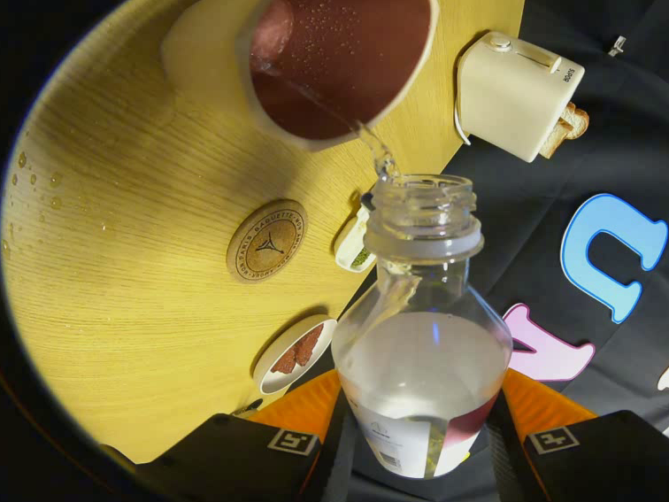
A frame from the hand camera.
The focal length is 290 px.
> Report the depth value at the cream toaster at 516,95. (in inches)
10.0 in.
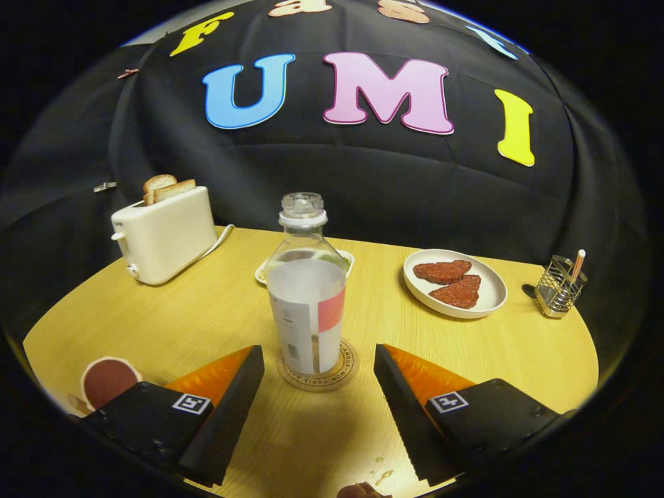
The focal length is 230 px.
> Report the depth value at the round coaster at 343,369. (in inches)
7.9 in.
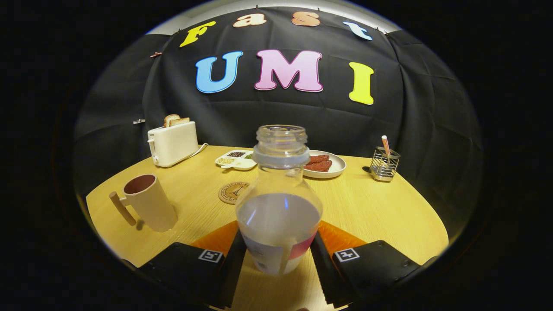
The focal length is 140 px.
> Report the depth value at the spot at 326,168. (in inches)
16.5 in.
